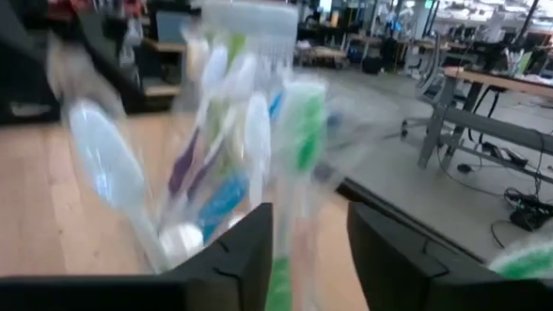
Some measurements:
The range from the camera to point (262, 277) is 8.2cm.
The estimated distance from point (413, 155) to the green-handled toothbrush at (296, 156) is 295.9cm.
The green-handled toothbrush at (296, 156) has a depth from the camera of 14.8cm.
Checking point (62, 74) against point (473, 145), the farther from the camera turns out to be point (473, 145).
